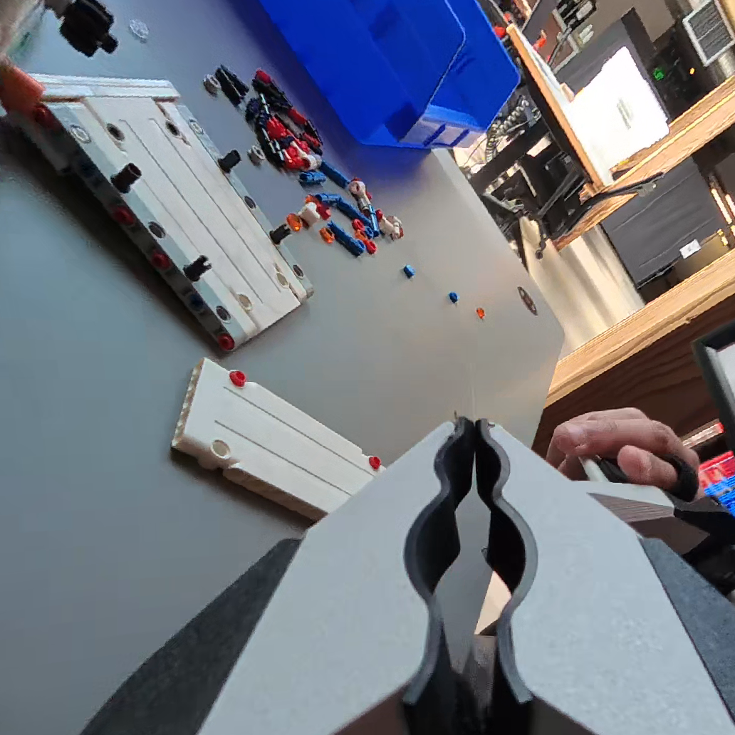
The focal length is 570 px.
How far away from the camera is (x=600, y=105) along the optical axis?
12.701 ft

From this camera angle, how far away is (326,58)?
1.491 ft

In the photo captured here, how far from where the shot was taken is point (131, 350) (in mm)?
202

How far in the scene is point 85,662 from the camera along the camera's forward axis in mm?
135

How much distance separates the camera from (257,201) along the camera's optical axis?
0.314 m

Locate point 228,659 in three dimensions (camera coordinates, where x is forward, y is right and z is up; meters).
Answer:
(0.074, -0.018, -0.039)

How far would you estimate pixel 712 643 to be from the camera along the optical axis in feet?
0.209

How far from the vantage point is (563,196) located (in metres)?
3.291

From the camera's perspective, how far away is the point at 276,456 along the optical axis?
20.8 centimetres

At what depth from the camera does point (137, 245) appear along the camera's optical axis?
226mm
